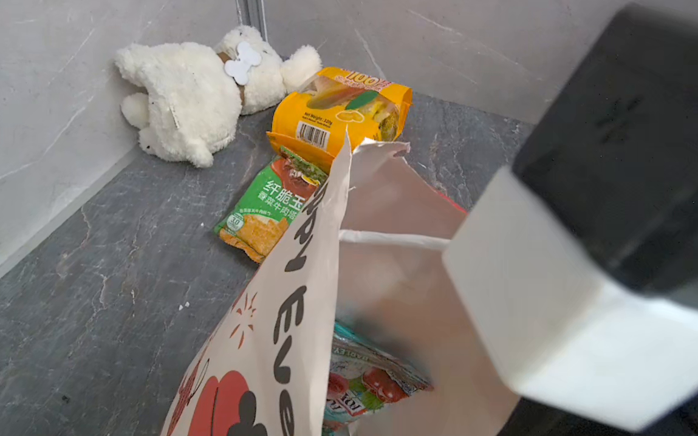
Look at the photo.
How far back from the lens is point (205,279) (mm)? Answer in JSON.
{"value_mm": 442}
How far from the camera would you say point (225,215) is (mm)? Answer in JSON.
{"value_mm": 503}
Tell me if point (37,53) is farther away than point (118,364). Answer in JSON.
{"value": true}
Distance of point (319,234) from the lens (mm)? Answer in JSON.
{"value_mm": 130}
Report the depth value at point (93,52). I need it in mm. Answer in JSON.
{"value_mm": 505}
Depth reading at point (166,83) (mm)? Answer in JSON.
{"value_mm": 489}
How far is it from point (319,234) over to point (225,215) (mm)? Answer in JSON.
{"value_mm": 401}
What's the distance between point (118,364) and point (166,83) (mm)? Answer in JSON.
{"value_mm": 308}
